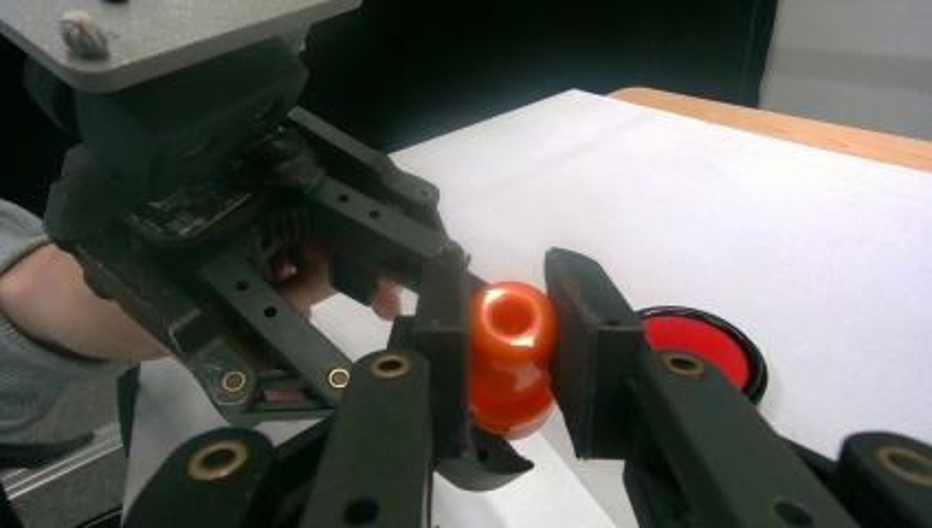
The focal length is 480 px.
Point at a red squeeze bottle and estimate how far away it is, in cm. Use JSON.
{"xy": [513, 339], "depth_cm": 9.1}
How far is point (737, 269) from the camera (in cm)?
27.0
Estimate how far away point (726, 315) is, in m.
0.242
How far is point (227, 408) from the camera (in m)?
0.102
